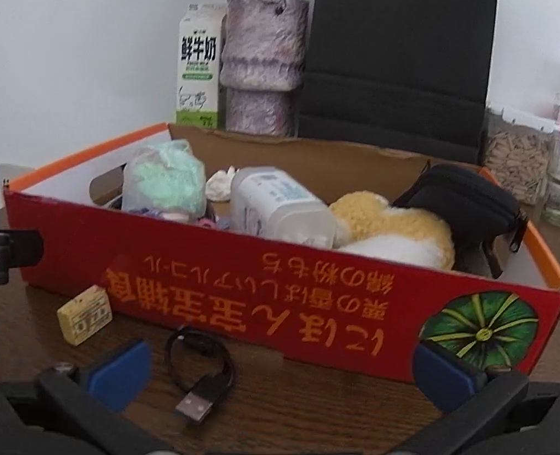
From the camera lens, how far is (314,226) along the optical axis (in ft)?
0.770

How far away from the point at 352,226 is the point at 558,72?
0.517 metres

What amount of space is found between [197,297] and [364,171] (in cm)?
23.7

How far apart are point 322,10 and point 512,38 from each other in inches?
11.91

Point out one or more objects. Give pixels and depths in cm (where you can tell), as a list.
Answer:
- red cardboard box (338, 316): 18.7 cm
- black pouch (465, 194): 23.1 cm
- black USB cable (198, 370)
- yellow plush (393, 227): 24.6 cm
- small yellow block (83, 315): 20.3 cm
- white jar (277, 206): 23.3 cm

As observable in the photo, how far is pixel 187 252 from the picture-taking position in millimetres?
193

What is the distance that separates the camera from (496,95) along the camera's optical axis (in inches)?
22.01

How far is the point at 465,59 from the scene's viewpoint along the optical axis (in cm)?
46.1

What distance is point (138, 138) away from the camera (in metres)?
0.368

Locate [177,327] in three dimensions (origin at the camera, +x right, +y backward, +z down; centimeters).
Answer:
(-5.7, -21.9, 5.5)

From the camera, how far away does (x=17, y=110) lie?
0.945 meters

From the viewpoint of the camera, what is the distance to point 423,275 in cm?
16.6

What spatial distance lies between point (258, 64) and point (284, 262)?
0.455m

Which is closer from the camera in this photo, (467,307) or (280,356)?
(467,307)

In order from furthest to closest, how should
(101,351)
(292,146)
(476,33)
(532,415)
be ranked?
(476,33)
(292,146)
(101,351)
(532,415)

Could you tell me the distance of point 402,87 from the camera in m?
0.513

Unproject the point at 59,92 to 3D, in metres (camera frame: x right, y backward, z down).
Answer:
(-0.545, -0.870, -0.339)

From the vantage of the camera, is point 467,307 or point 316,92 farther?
point 316,92
